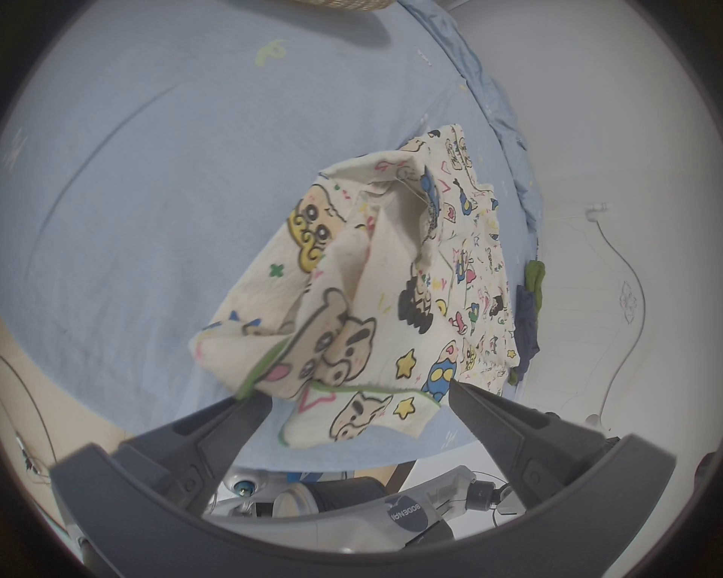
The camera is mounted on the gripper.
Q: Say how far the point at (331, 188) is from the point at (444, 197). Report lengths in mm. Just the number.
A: 134
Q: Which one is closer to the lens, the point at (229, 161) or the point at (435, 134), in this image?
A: point at (229, 161)
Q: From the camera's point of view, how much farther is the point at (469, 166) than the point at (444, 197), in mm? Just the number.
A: 82
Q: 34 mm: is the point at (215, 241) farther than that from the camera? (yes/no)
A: Yes
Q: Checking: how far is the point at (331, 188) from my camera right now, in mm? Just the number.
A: 115
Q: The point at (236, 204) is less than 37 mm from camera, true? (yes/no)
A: No
